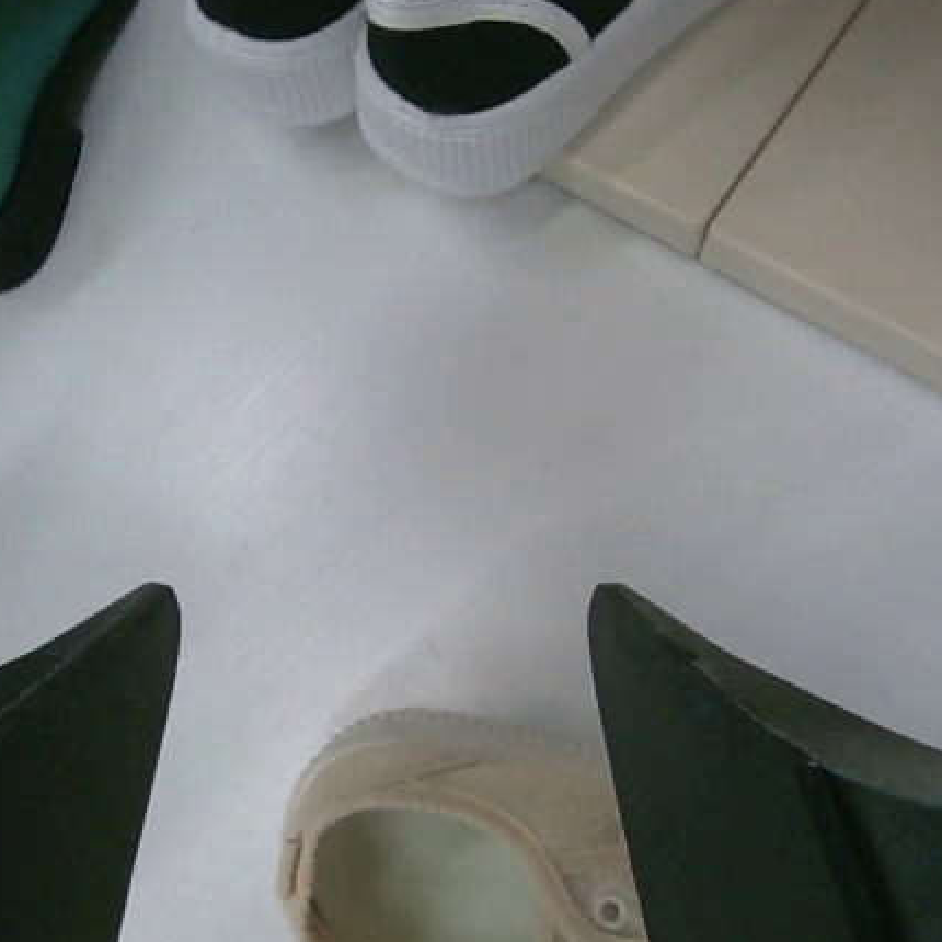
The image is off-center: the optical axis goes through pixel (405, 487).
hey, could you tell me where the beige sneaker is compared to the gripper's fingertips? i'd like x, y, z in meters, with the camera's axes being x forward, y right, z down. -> [0.089, 0.018, 0.085]
